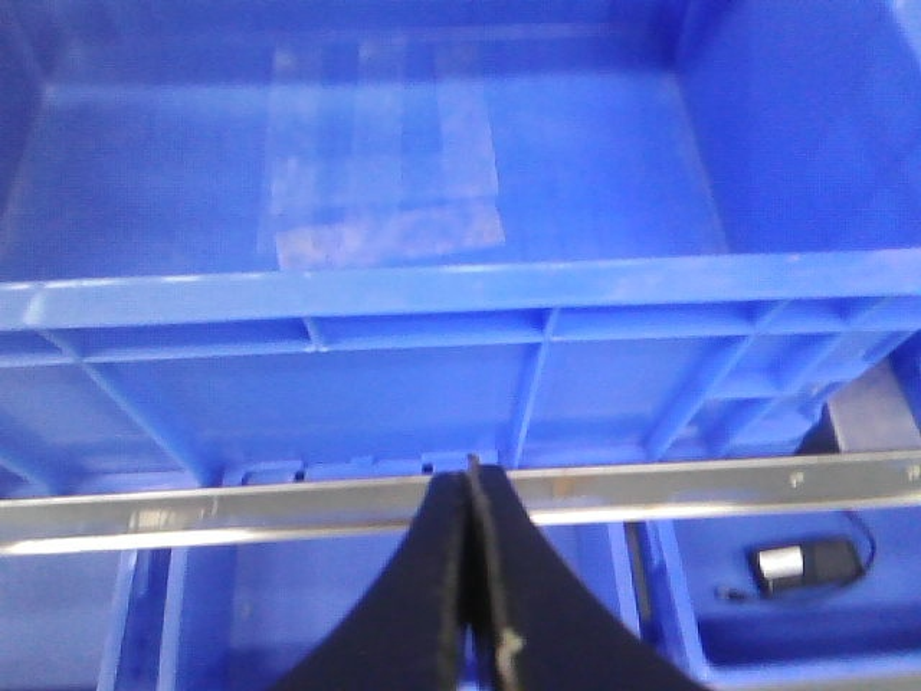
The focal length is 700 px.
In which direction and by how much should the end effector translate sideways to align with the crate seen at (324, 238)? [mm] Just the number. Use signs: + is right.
-73
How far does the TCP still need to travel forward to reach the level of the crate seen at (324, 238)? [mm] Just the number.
275
